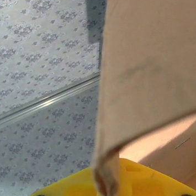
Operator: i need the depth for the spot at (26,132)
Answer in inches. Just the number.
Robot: 33.7
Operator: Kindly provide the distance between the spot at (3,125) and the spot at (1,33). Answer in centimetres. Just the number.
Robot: 42.7
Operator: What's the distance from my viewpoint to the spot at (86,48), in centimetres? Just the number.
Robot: 76.8
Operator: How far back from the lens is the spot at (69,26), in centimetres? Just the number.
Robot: 64.2
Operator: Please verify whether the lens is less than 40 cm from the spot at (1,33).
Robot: no
